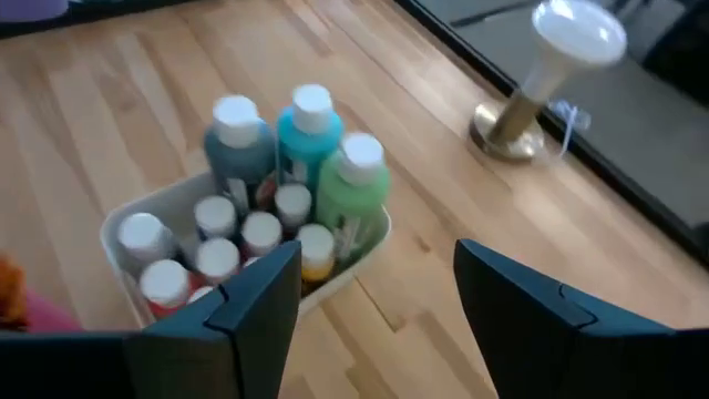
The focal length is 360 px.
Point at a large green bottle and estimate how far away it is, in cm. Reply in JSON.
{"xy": [356, 181], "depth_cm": 23.5}
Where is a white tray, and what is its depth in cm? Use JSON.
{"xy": [171, 203], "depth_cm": 30.2}
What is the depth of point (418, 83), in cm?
53.2
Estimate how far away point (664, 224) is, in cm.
44.3
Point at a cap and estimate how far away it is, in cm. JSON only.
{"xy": [311, 94], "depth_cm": 24.9}
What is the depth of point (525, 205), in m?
0.438
